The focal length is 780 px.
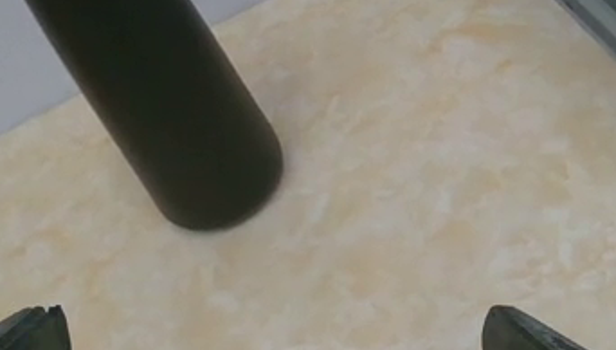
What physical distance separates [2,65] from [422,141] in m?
0.374

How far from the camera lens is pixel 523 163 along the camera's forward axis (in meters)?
0.486

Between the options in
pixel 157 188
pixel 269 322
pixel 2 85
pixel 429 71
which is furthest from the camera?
pixel 2 85

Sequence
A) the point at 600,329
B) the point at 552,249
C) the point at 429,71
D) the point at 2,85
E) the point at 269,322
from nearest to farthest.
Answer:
the point at 600,329
the point at 552,249
the point at 269,322
the point at 429,71
the point at 2,85

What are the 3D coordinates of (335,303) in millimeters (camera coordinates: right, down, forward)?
(16, 77, 466)

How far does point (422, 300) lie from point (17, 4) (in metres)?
0.416

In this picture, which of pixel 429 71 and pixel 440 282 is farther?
pixel 429 71

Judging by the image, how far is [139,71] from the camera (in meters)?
0.443

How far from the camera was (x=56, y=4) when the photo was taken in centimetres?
41.0

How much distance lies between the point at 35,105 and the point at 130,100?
0.285 metres

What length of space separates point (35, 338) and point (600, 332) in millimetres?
340

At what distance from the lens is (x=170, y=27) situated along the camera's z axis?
1.442 ft

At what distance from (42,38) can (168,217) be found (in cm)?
22.9

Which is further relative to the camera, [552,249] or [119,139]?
[119,139]

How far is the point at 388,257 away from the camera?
47.5cm

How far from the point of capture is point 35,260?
58.3cm

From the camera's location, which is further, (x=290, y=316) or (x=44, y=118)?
(x=44, y=118)

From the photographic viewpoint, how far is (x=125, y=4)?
417 millimetres

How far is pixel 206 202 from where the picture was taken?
1.693 ft

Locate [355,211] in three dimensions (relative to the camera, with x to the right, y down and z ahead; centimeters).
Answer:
(3.0, 2.4, 50.7)

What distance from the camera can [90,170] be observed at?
0.630 meters

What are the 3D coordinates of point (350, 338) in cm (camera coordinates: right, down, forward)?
(2.4, 9.4, 44.7)

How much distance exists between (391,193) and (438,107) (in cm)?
7.7
